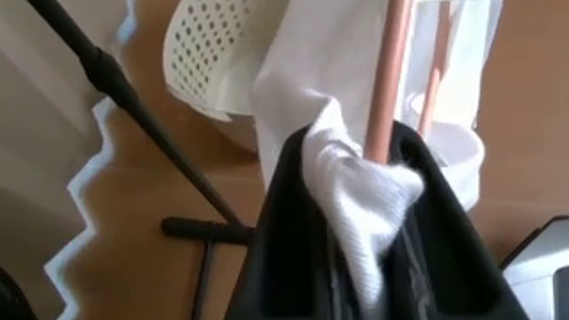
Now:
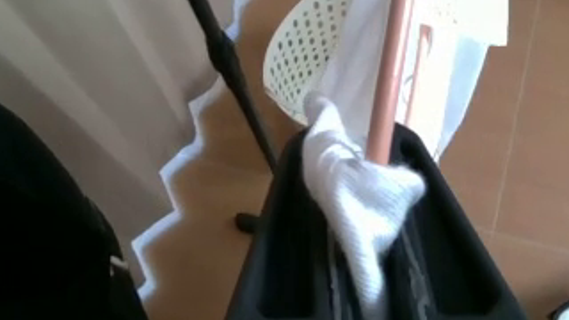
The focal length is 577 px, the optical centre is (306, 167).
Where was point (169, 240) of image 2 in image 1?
[87, 259]
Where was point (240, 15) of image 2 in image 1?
[134, 6]
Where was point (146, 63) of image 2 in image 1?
[32, 75]
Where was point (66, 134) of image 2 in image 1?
out of view
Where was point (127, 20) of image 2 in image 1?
out of view
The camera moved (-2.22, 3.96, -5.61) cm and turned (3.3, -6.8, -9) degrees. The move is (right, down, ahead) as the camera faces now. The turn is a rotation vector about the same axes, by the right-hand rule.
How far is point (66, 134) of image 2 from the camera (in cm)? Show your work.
Same point in image 1: out of view, so can't triangulate
Estimated depth ≈ 98.9 cm
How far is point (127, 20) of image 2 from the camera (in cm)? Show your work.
Same point in image 1: out of view, so can't triangulate
Estimated depth ≈ 107.3 cm
